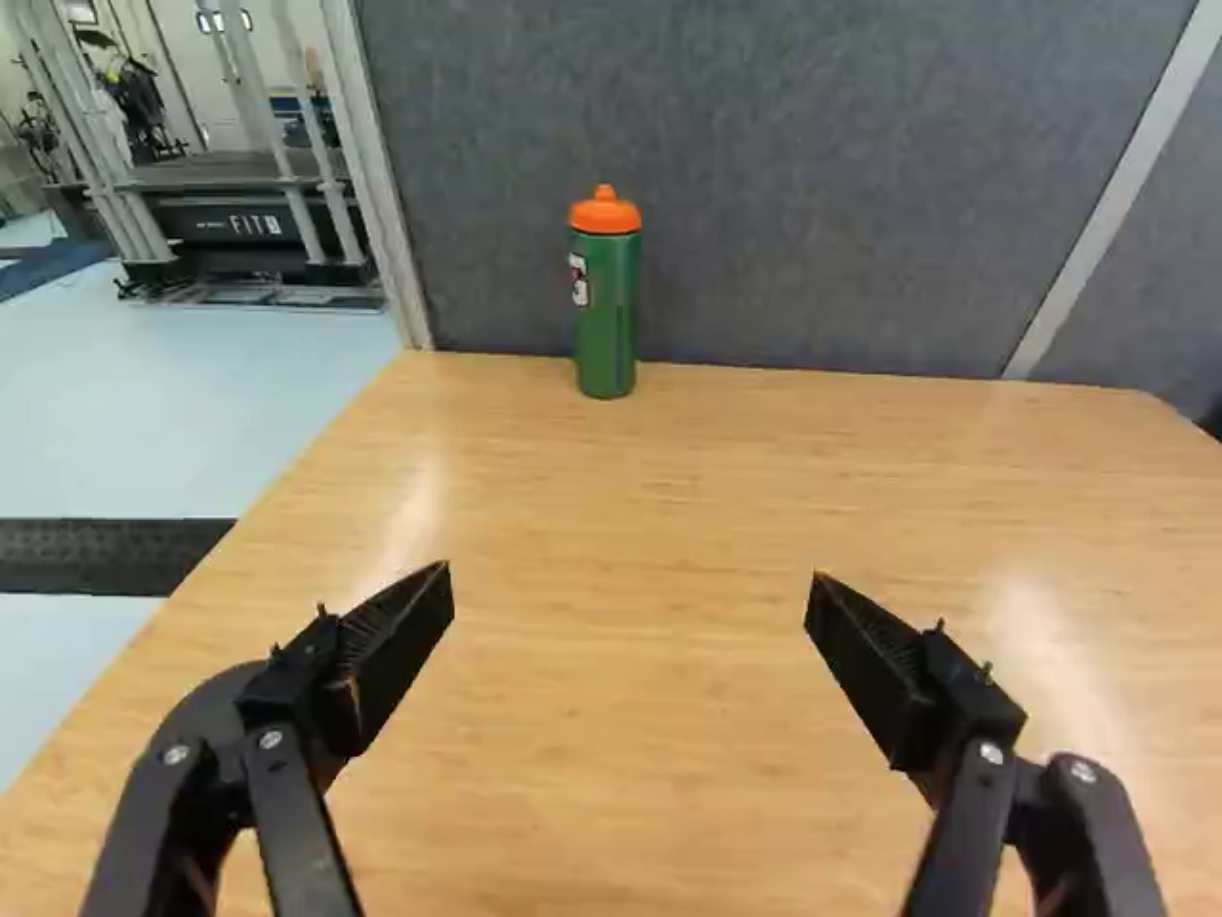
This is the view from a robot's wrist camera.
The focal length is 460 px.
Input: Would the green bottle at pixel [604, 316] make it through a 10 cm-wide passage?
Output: Yes
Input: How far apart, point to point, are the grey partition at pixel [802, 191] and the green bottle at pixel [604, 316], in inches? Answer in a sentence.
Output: distance from the grey partition at pixel [802, 191] to the green bottle at pixel [604, 316] is roughly 10.9 in
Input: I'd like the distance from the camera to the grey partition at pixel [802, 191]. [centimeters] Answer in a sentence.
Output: Seen from the camera, the grey partition at pixel [802, 191] lies at a depth of 52.3 cm.
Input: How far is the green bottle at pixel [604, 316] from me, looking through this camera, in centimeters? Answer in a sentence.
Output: From where the picture was taken, the green bottle at pixel [604, 316] is about 49.4 cm away.
